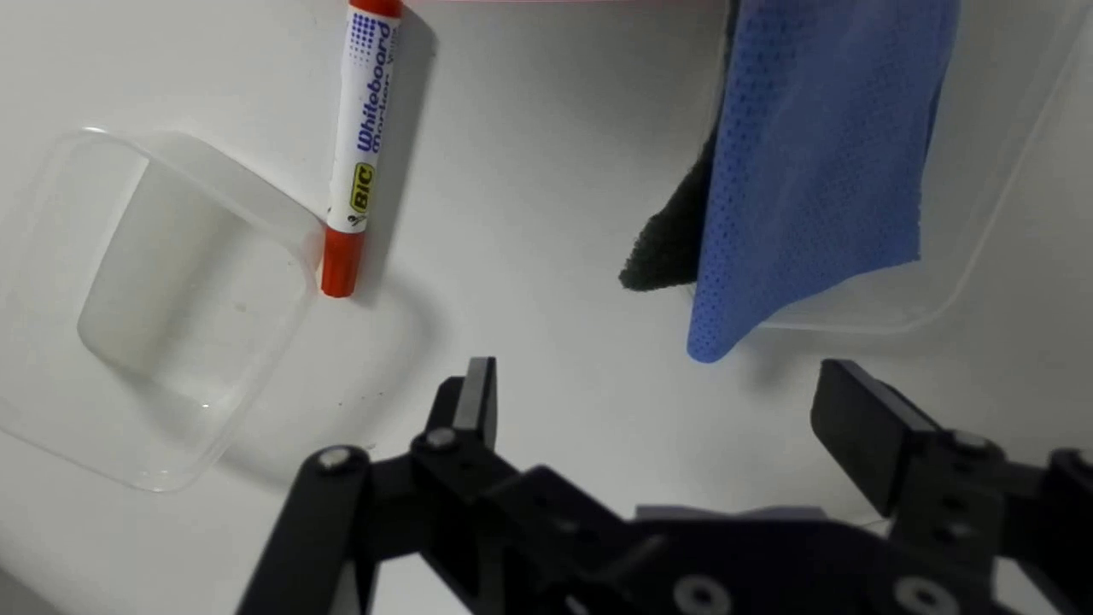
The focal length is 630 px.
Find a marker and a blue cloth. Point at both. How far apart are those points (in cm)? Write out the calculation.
Marker: at (359, 58), depth ≈ 24.9 cm
Blue cloth: at (817, 203), depth ≈ 24.2 cm
Gap in the image plane ≈ 18.8 cm
Depth gap = 24.9 - 24.2 = 0.7 cm
Distance = √(gap in the image plane² + depth gap²) = √(18.8² + 0.7²) = 18.8 cm
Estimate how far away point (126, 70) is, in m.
0.260
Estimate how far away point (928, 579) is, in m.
0.078
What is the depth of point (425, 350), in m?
0.329
